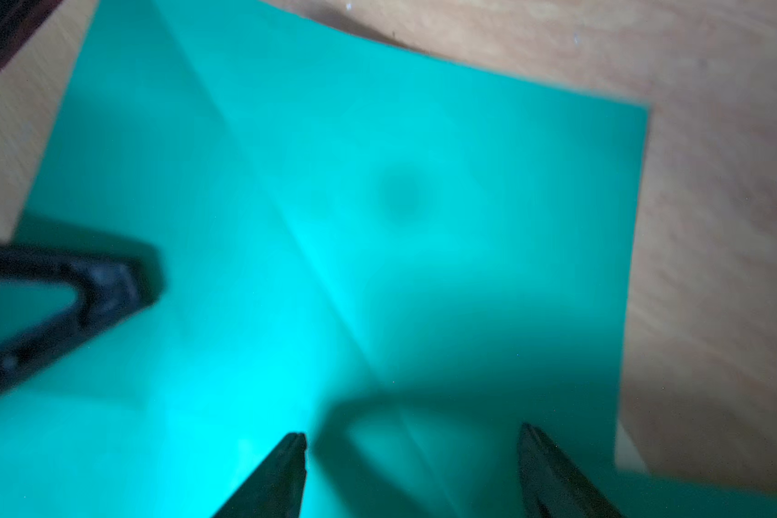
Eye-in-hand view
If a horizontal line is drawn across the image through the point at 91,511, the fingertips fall above it.
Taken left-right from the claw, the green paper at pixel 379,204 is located 1.0 centimetres to the left.
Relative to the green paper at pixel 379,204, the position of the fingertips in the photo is lower.
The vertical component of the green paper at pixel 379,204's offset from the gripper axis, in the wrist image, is 5.8 centimetres up.
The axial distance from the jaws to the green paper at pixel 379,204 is 4.7 centimetres.
